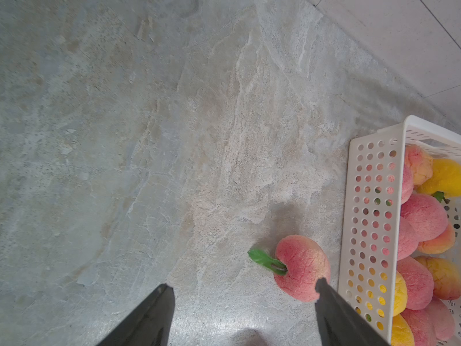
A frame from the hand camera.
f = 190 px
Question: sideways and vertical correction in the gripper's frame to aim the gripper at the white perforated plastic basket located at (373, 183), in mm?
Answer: right 174, then down 36

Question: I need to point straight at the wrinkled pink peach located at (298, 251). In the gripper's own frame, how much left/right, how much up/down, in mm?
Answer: right 56, then down 73

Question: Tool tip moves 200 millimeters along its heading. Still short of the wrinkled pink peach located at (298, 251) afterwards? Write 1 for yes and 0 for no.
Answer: 0

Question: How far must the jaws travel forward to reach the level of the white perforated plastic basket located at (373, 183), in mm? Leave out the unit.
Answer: 173

